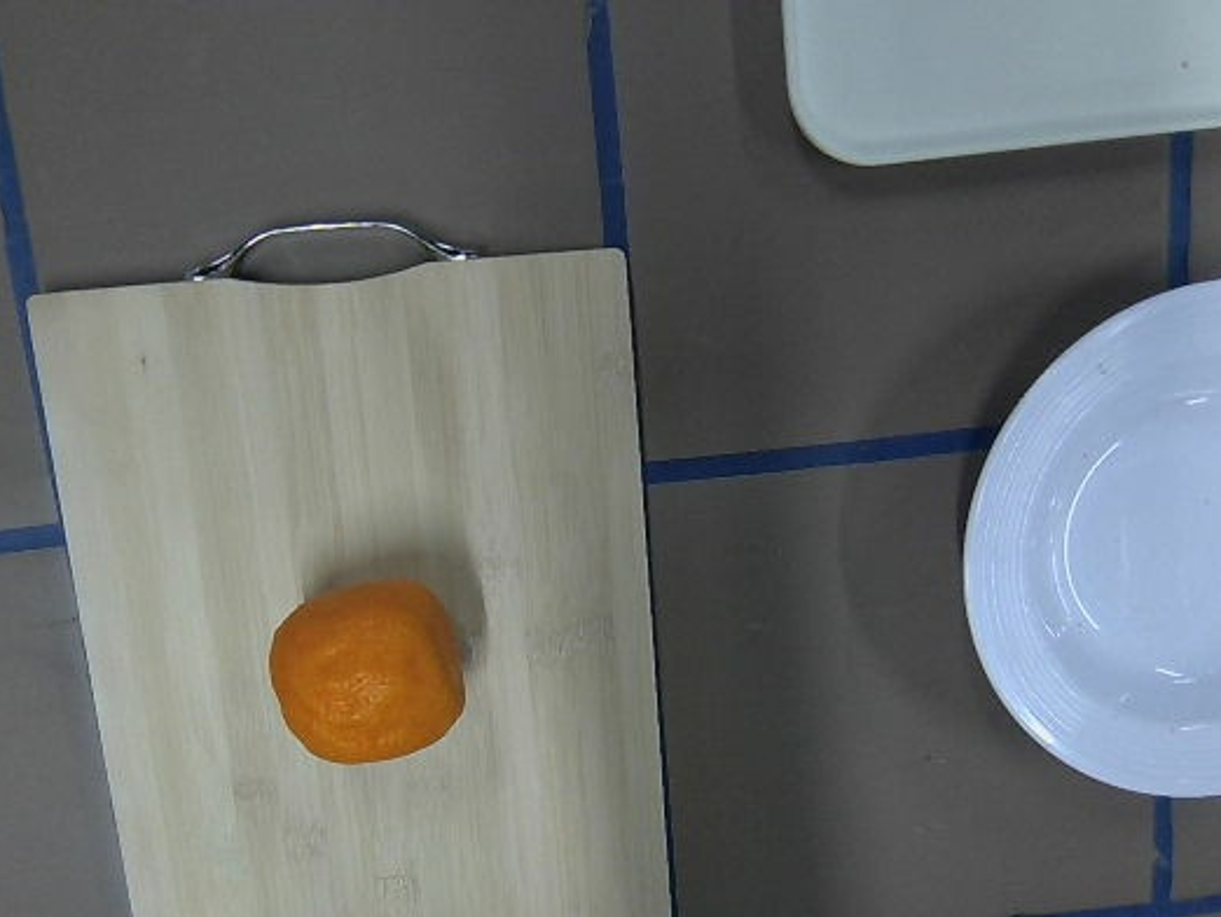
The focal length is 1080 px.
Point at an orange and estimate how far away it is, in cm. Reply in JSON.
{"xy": [366, 672], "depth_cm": 40.4}
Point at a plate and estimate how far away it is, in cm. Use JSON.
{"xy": [1135, 520], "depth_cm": 47.9}
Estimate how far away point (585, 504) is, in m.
0.465
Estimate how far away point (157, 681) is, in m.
0.470
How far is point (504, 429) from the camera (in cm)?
45.7
